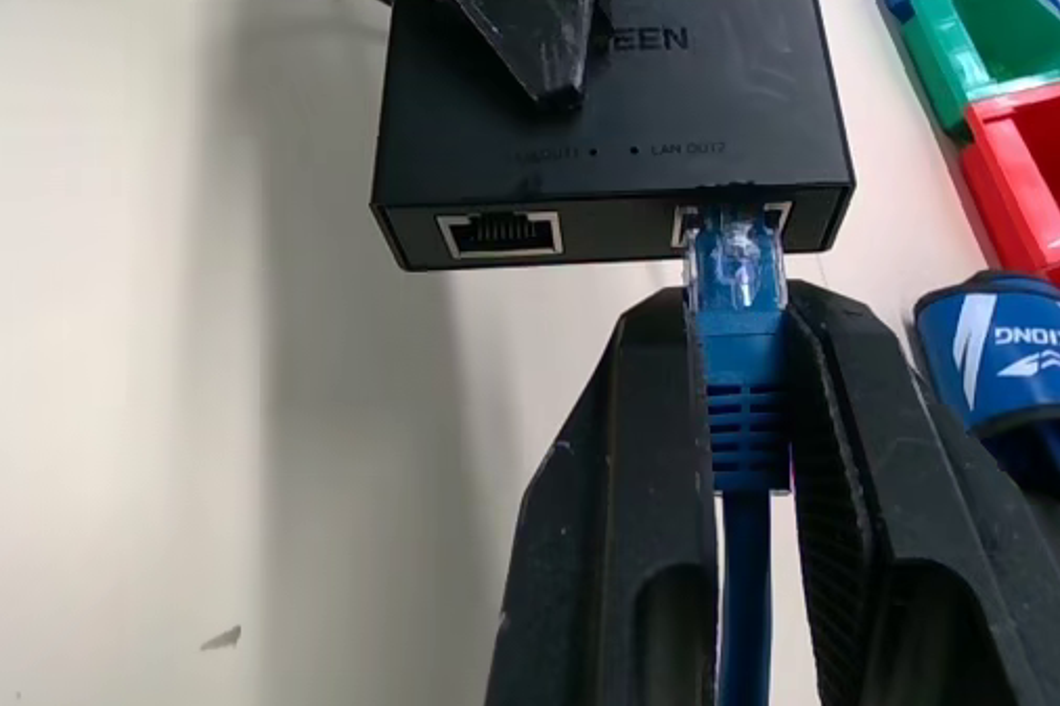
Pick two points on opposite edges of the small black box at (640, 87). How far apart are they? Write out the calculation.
Physical span: about 6.0 cm
Edges: (383, 100), (833, 79)
Apparent span = sqrt((833 - 383)^2 + (100 - 79)^2) = 450 px
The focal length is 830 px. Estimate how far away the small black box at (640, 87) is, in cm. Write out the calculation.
Distance from the camera = focal length * physical span / apparent span = 830 * 6.0 / 450 = 11.1 cm
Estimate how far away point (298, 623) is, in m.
0.139
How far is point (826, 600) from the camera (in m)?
0.069
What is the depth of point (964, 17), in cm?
58.6
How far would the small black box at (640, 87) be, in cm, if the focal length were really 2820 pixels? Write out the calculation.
Distance from the camera = focal length * physical span / apparent span = 2820 * 6.0 / 450 = 37.6 cm
